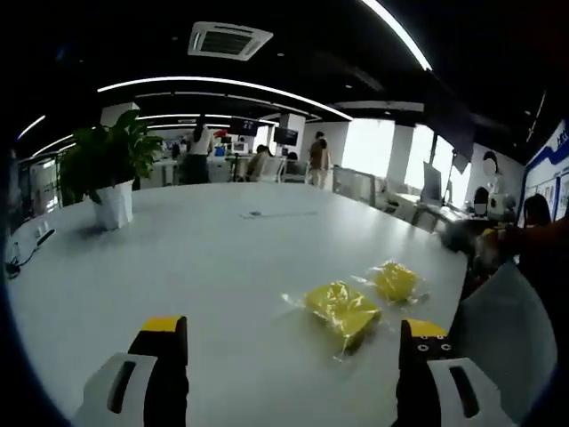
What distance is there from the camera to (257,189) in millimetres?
895

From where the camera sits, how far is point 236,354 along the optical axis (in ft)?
0.546

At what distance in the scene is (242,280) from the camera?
0.285 meters

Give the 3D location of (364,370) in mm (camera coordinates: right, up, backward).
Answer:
(81, -163, -163)

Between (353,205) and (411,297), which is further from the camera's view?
(353,205)

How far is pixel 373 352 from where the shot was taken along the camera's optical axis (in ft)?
0.614

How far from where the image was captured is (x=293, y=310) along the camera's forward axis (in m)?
0.247

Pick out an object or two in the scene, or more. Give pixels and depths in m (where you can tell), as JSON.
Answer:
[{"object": "white table", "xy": [178, 267], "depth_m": 0.273}, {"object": "potted plant", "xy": [107, 169]}, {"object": "rectangular block", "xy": [342, 307], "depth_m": 0.218}, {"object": "round block", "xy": [395, 280], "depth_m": 0.291}]

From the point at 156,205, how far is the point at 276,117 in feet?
20.173

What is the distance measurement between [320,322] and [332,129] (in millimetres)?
5954

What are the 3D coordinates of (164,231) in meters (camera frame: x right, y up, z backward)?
(-0.300, -0.003, -0.362)

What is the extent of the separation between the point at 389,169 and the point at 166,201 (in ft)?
15.182

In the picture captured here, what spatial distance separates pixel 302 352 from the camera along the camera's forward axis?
0.184m

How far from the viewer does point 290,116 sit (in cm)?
507.5

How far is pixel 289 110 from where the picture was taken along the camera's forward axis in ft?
16.568

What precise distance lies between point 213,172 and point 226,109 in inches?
152.03

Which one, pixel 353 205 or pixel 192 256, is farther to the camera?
pixel 353 205

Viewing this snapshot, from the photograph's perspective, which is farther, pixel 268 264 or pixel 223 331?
pixel 268 264
